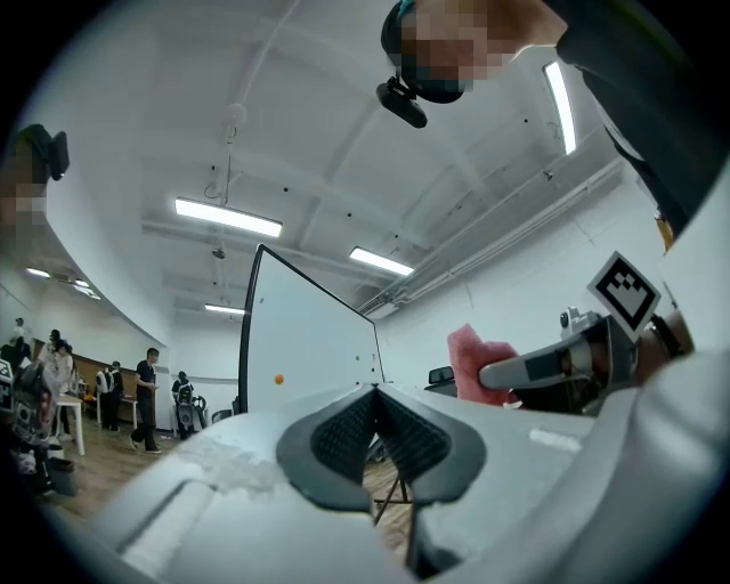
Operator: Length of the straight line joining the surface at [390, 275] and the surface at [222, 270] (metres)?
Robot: about 3.59m
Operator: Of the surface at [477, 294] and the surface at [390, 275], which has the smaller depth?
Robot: the surface at [477, 294]
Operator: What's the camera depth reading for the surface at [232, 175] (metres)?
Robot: about 1.56m
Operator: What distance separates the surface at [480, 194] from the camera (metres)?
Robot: about 2.51m
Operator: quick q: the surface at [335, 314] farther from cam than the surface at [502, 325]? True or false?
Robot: false
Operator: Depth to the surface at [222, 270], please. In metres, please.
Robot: about 2.78m
